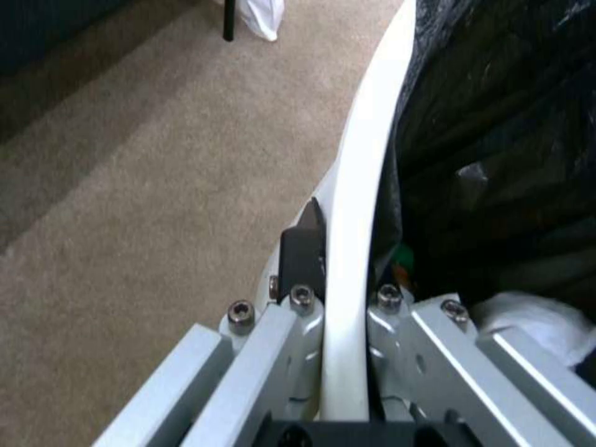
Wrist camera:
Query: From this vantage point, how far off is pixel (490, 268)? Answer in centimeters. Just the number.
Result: 22.8
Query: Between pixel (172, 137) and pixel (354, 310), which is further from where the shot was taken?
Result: pixel (172, 137)
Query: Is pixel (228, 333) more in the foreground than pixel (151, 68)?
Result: Yes
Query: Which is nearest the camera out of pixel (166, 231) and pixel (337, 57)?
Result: pixel (166, 231)
